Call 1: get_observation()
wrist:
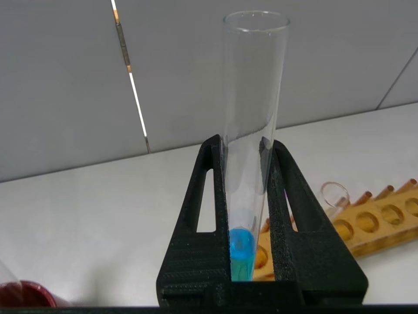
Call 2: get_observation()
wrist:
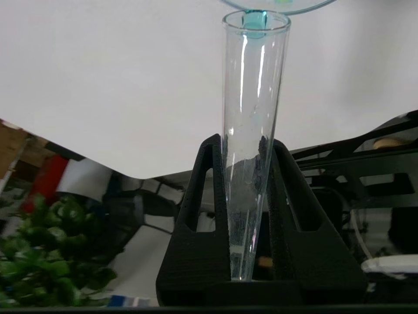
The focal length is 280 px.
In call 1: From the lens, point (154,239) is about 349 millimeters away.
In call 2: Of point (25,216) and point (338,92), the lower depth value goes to point (338,92).
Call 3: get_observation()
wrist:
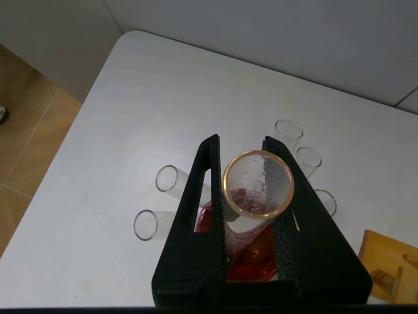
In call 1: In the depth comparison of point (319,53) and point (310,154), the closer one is point (319,53).
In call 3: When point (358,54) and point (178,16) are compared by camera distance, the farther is point (178,16).
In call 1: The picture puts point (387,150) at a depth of 435 millimeters.
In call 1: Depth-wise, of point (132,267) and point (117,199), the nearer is point (132,267).
